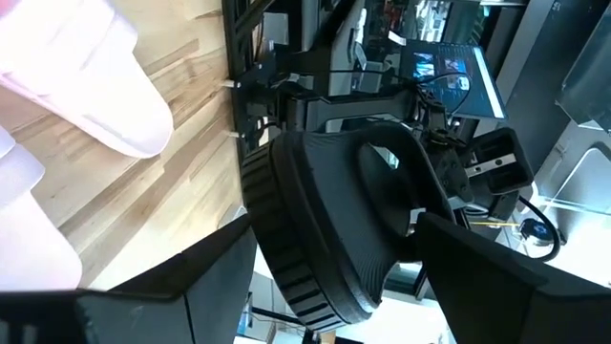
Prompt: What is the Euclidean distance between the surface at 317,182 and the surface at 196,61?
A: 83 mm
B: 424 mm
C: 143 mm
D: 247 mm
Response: B

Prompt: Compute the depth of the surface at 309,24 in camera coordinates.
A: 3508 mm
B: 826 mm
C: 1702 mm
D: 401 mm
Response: B

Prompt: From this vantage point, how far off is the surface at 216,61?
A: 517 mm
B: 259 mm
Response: A

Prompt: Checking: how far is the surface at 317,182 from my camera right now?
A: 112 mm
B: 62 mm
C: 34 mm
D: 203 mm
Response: A

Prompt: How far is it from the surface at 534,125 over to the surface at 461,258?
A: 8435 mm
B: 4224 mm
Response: B

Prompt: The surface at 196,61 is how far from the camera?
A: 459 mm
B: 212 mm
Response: A

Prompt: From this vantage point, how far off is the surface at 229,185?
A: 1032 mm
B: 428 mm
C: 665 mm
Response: C

